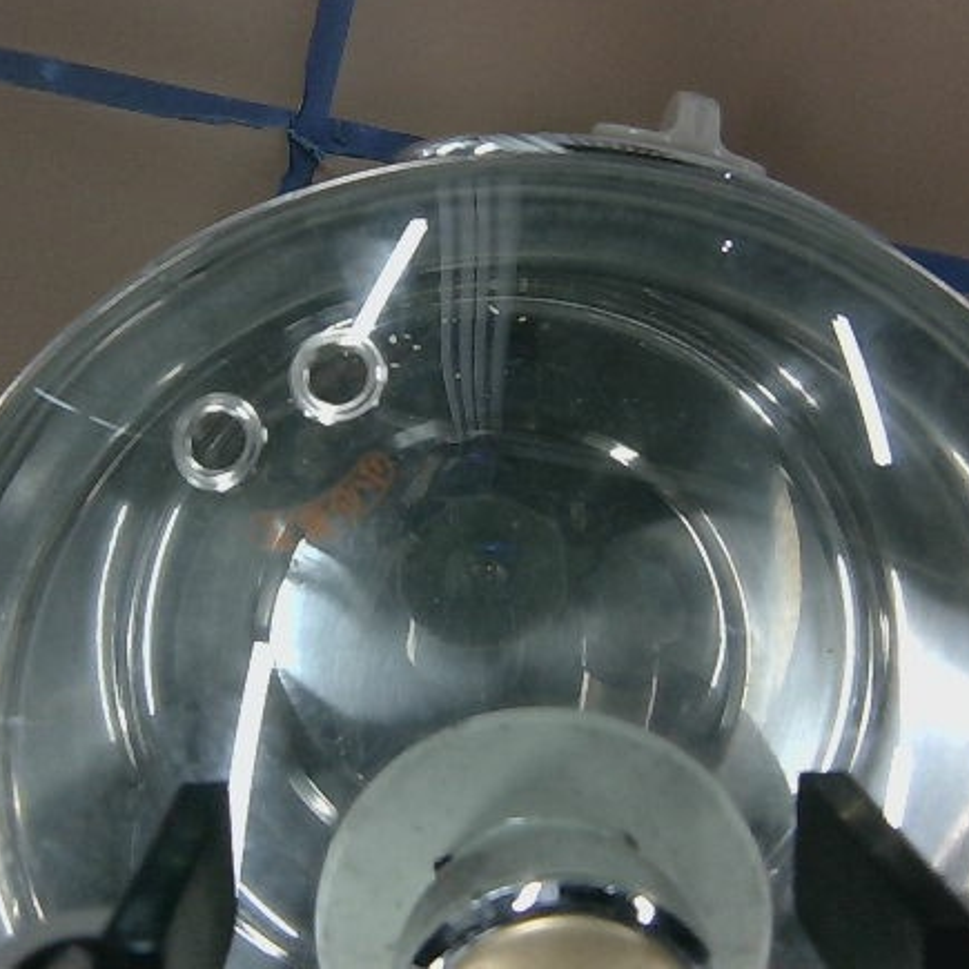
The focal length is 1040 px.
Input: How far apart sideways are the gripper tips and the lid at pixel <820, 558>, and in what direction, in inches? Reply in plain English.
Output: Laterally, the lid at pixel <820, 558> lies away from the gripper tips by 3.2 in to the right.
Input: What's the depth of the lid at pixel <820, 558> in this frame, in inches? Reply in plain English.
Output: The distance between the lens and the lid at pixel <820, 558> is 9.8 in.
